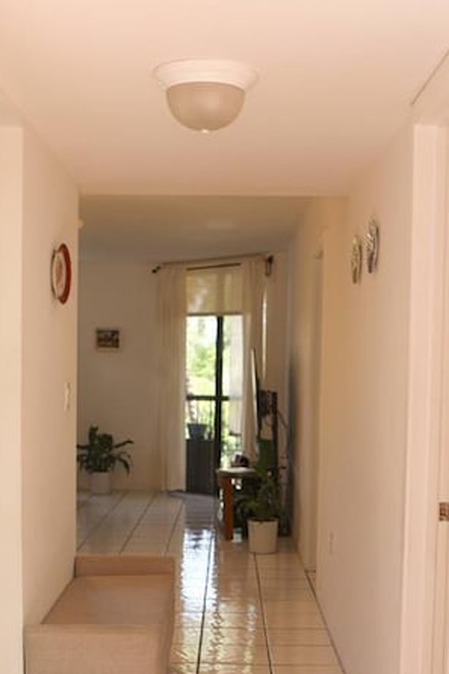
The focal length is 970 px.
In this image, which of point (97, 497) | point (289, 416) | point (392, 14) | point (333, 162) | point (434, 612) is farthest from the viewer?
point (97, 497)

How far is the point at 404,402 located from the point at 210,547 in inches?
174

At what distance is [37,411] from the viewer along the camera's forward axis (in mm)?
3501

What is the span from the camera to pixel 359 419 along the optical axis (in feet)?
13.4

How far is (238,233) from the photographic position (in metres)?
8.18

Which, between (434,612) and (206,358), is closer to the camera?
(434,612)

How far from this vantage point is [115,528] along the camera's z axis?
802 cm

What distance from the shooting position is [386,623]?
3266mm

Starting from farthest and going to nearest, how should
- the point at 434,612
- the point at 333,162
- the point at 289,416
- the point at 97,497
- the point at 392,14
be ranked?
the point at 97,497
the point at 289,416
the point at 333,162
the point at 434,612
the point at 392,14

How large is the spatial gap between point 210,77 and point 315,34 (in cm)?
34

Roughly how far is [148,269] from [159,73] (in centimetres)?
772

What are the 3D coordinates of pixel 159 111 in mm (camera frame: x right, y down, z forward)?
(-197, -685, 3103)

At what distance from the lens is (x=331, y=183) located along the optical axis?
4250 millimetres

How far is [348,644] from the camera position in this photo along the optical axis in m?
4.17

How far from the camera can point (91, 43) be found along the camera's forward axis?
249 cm

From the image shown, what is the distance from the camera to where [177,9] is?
2255 millimetres

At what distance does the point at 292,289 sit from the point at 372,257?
168 inches

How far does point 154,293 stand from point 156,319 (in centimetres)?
27

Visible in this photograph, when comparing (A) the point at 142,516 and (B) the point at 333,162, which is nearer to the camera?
(B) the point at 333,162

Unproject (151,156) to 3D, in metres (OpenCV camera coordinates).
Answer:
(-0.27, -0.66, 3.74)

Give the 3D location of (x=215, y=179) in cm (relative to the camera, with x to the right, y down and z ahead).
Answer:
(-3, -64, 413)

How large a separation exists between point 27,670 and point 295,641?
187 centimetres

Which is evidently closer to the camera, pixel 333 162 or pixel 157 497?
pixel 333 162
